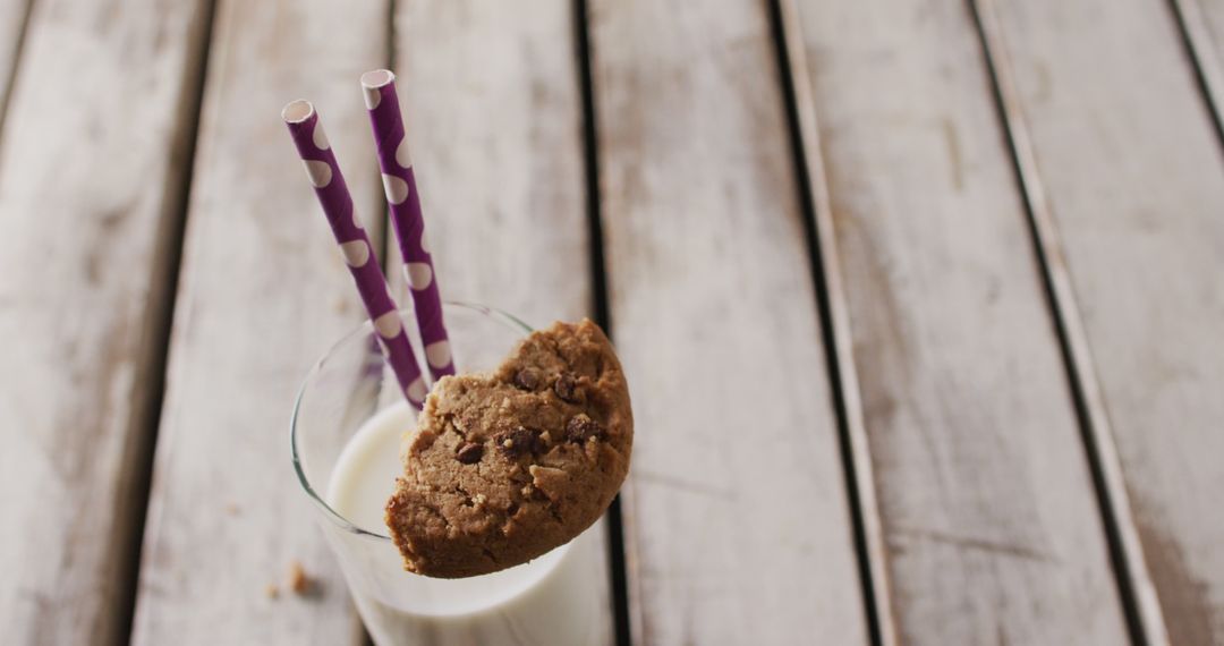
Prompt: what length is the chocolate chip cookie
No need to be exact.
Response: 0.07 metres

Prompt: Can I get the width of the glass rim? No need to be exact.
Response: 0.07 metres

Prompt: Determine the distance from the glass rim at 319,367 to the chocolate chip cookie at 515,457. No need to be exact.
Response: 0.08 metres

